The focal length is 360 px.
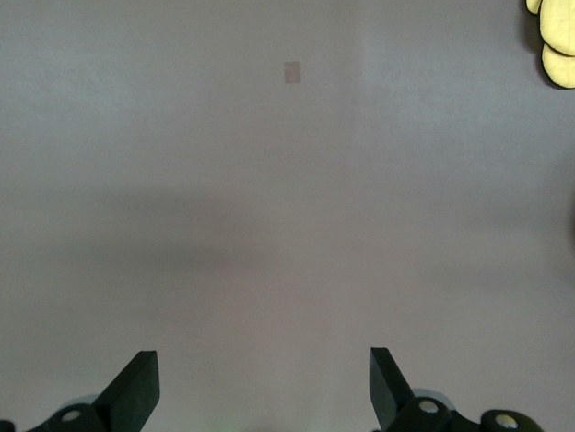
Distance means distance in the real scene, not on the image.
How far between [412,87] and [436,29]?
83mm

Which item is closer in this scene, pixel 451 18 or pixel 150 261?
pixel 451 18

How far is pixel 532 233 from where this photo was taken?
55.8 cm

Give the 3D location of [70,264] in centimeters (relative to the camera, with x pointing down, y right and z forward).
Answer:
(8.2, -36.9, 60.3)

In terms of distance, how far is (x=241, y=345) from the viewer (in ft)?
2.033

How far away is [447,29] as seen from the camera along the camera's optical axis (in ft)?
1.656

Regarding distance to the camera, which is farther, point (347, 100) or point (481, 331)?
point (481, 331)

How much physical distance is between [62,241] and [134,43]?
0.340 metres

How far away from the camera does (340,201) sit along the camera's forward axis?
0.560 metres

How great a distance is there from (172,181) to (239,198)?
4.27 inches

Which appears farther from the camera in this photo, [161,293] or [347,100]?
[161,293]

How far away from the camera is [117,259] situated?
0.597 metres

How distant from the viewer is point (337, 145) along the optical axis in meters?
0.543

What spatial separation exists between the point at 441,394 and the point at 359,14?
0.635 m

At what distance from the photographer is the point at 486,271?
0.574m

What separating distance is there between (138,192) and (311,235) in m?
0.286

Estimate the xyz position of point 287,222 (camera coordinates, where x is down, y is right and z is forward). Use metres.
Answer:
(0.010, -0.001, 0.570)

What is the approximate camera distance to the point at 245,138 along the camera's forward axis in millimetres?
547

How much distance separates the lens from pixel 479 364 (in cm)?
60.7

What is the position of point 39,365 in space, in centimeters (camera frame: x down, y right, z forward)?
(27.2, -45.5, 64.5)

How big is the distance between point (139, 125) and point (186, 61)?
120 millimetres
